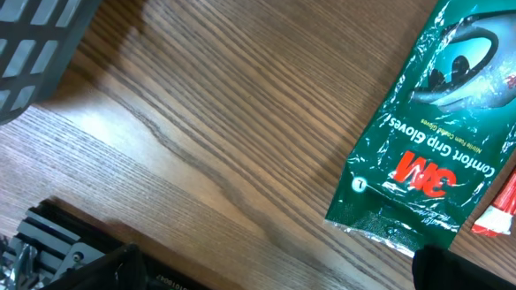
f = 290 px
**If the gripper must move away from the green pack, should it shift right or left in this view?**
Left

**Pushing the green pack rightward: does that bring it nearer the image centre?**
No

